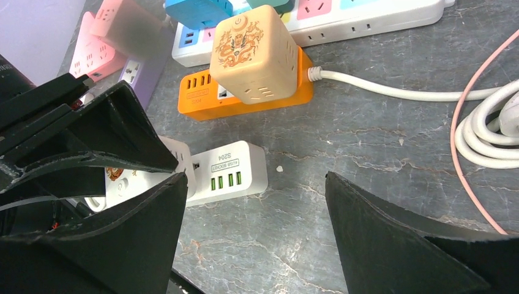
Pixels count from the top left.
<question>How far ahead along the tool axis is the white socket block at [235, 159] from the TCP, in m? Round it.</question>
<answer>0.07 metres</answer>
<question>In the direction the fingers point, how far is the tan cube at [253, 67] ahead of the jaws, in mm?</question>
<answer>87 millimetres</answer>
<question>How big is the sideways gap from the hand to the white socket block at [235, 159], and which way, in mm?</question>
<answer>21 millimetres to the left</answer>
